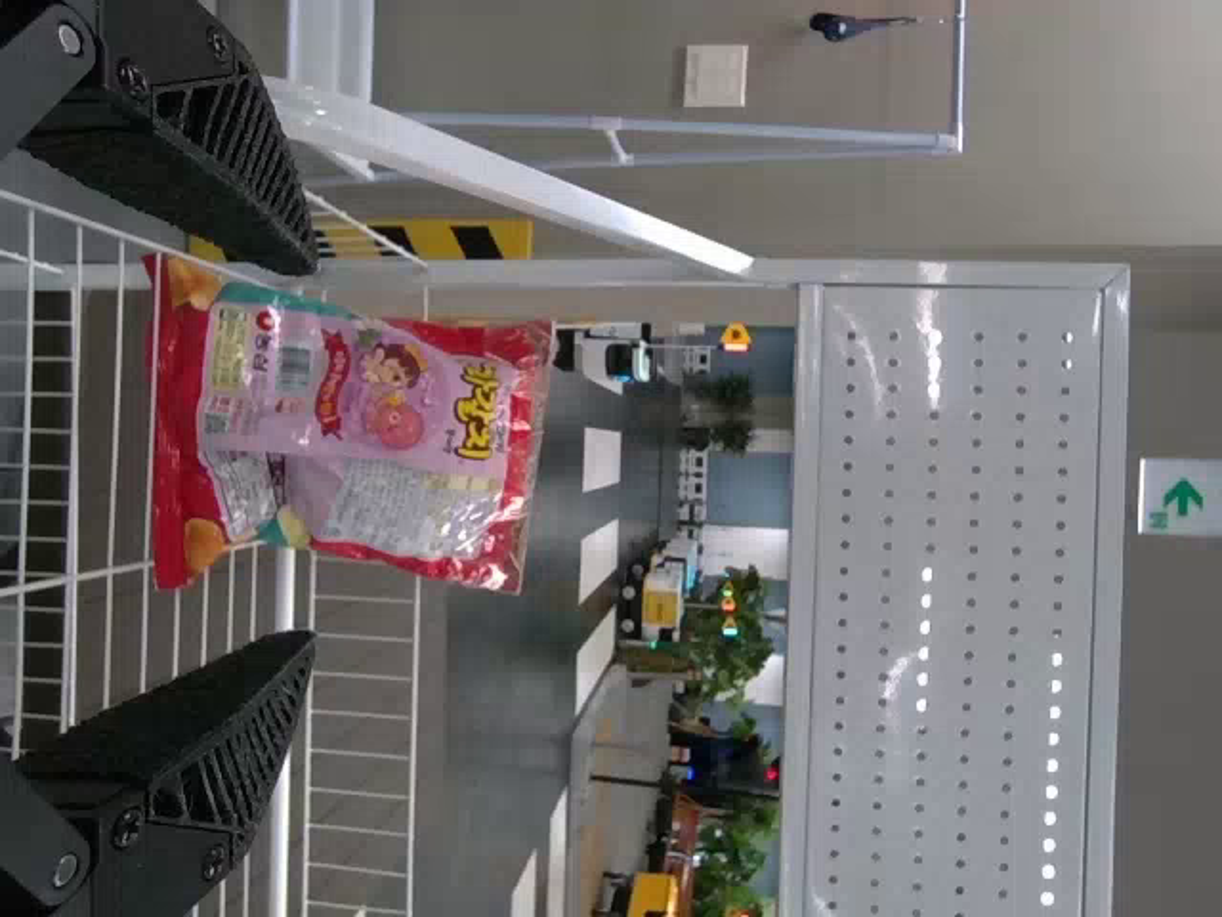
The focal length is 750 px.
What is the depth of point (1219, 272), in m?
1.477
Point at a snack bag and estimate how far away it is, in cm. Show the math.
Pixel: (325, 428)
Edge pixels: (158, 421), (540, 442)
Size in the image = sqrt((540 - 158)^2 + (442 - 421)^2) = 383 px
Actual size: about 21.5 cm
Distance = focal length * actual size / size in the image = 750 * 21.5 / 383 = 42.1 cm
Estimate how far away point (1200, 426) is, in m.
2.138
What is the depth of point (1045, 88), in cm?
135.6
